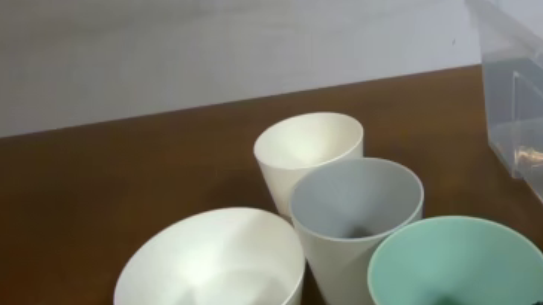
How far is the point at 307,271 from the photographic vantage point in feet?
1.12

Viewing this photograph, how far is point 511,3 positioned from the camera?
1.267ft

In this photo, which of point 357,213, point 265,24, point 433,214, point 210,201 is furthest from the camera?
point 265,24

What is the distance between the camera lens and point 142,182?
0.51m

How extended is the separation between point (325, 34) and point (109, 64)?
28.0cm

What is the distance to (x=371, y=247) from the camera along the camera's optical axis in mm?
242

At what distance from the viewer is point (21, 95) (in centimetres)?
67.2

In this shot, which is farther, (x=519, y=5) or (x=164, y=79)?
(x=164, y=79)

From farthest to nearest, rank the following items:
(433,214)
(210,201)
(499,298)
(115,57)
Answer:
(115,57), (210,201), (433,214), (499,298)

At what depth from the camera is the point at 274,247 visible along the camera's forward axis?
345 millimetres

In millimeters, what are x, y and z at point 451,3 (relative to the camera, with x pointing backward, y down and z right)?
(-554, -173, 210)

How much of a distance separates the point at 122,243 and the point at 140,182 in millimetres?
100

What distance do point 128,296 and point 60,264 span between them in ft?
0.45

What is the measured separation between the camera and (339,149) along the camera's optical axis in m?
0.36

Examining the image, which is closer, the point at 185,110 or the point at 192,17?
the point at 192,17

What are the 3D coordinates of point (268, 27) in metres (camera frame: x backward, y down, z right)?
(-0.592, -0.152, -0.003)

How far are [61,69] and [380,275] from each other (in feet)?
1.82

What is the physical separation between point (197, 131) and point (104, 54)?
0.17 metres

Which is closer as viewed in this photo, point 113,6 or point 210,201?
point 210,201

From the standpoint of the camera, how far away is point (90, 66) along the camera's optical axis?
64.0 centimetres

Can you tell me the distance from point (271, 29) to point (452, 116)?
0.791ft

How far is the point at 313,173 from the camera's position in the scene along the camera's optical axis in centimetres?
29.8

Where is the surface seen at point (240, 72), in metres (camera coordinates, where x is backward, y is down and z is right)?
(-0.622, -0.102, -0.039)
